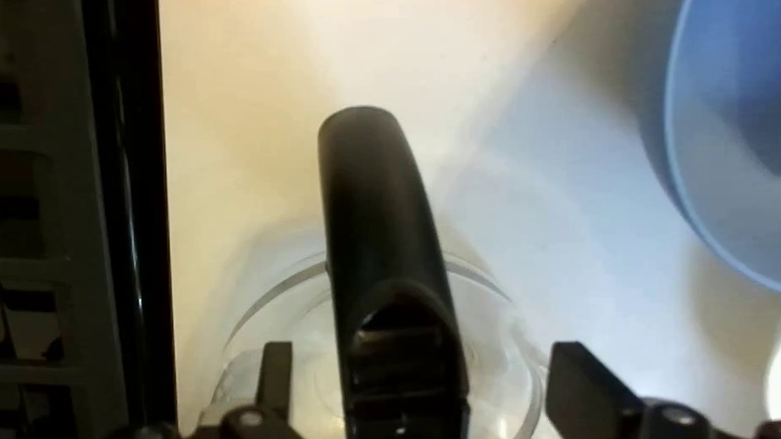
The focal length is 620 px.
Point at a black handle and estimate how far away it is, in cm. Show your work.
Pixel: (389, 236)
Edge pixels: (334, 313), (452, 301)
Size in the image = sqrt((452 - 334)^2 + (313 - 301)^2) = 119 px
Actual size ≈ 2.7 cm
Depth = focal length * actual size / size in the image = 620 * 2.7 / 119 = 14.1 cm
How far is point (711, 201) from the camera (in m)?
0.226
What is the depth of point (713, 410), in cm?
31.2
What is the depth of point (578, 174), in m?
0.250
